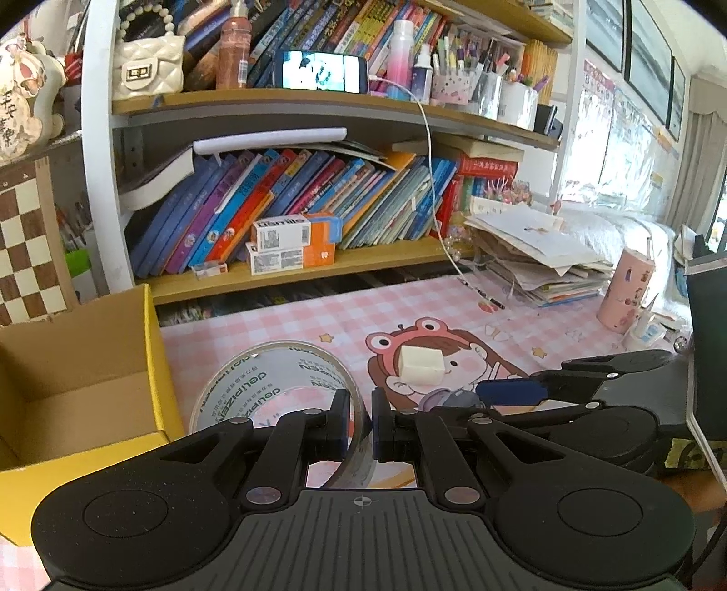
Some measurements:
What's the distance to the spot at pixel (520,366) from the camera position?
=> 452 millimetres
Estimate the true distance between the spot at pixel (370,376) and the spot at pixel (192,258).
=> 350 millimetres
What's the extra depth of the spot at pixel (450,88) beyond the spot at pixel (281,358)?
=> 349 millimetres
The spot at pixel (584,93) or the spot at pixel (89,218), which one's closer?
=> The spot at pixel (89,218)
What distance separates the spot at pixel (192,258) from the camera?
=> 508 millimetres
